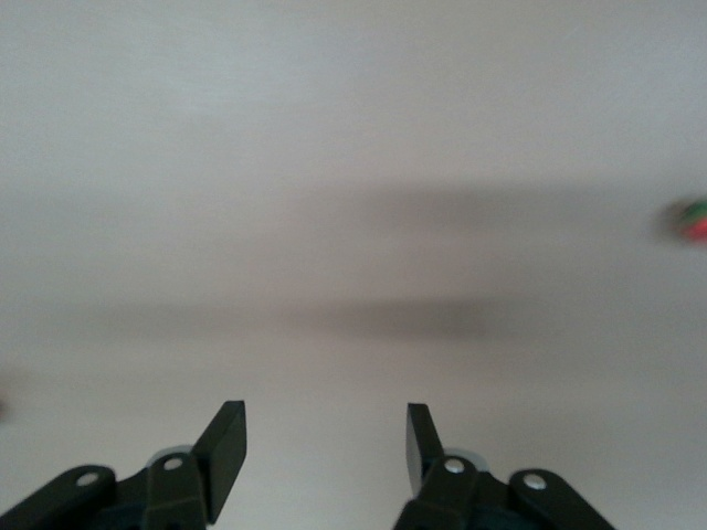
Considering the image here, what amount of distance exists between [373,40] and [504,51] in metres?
0.085

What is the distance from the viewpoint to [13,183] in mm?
310

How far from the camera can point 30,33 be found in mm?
279

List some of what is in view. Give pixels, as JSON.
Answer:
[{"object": "strawberry", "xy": [694, 219]}]

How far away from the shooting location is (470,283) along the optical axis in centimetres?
32.8

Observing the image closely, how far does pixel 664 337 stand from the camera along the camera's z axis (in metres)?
0.339

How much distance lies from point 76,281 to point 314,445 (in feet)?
0.783

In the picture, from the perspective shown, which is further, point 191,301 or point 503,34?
point 191,301

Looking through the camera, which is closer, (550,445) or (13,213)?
(13,213)

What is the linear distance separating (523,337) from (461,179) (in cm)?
13.8

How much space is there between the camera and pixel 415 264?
324 mm

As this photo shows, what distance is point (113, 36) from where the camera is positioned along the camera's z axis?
27.8 cm

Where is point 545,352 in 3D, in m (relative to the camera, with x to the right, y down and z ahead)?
(0.153, 0.070, 0.346)

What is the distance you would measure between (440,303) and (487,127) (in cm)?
13.3

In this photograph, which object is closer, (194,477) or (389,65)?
(194,477)

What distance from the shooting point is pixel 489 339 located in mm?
342

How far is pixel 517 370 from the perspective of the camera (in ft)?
1.152

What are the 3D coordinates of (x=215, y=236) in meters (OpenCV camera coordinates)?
(-0.105, -0.022, 0.320)
